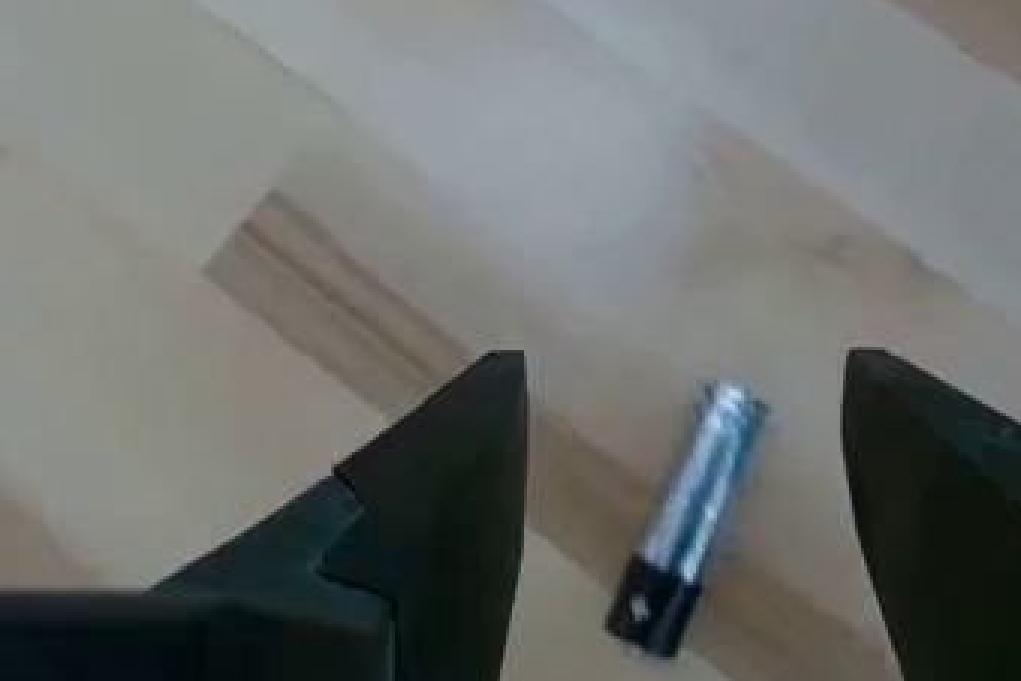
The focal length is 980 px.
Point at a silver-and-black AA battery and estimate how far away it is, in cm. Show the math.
Position in the image: (655, 601)
Opposite edges: (635, 647), (743, 391)
Size in the image = sqrt((743 - 635)^2 + (647 - 391)^2) = 278 px
Real size ≈ 5.1 cm
Distance = focal length * real size / size in the image = 980 * 5.1 / 278 = 18.0 cm
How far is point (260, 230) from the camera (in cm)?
19.7
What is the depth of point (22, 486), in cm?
18.5
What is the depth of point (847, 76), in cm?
20.6
